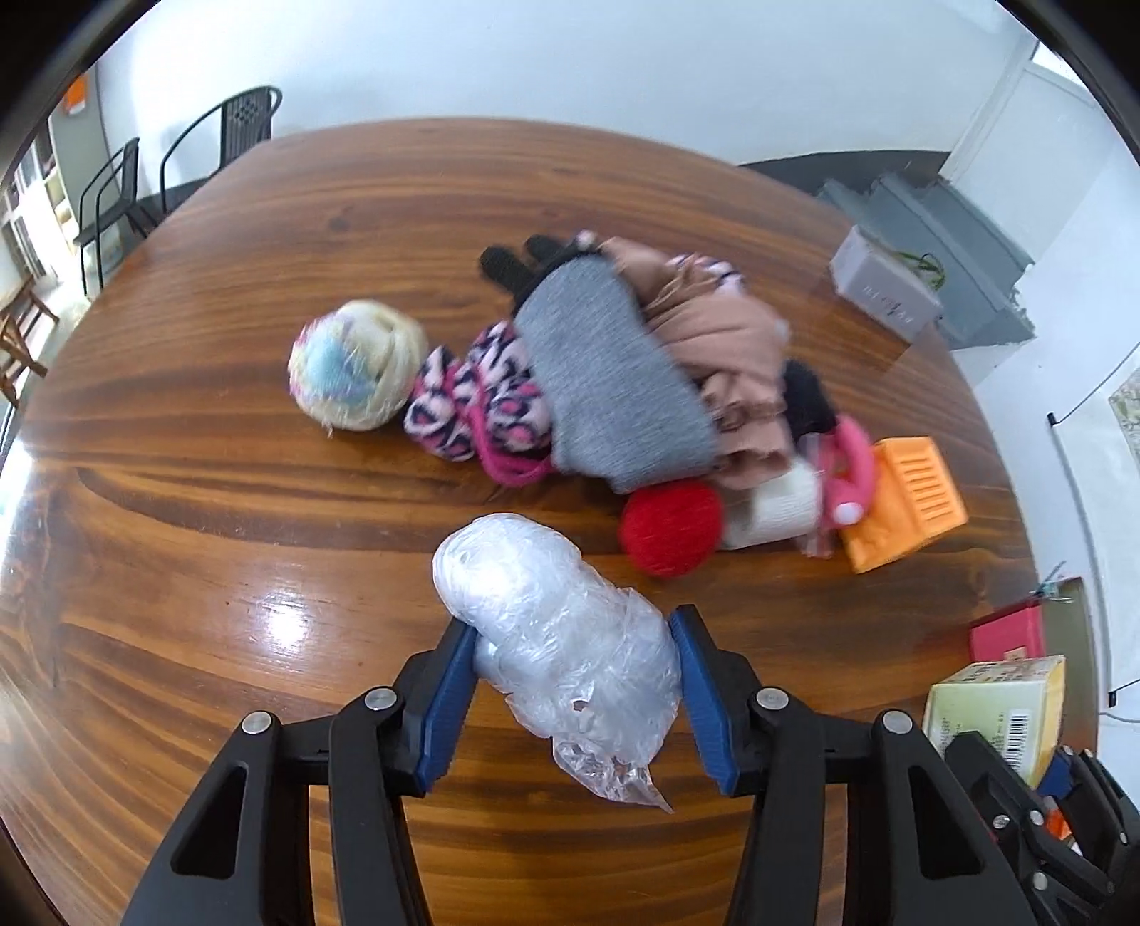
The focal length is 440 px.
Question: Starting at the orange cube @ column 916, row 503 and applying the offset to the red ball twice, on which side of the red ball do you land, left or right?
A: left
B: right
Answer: A

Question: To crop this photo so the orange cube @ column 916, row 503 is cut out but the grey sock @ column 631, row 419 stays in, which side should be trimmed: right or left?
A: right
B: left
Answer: A

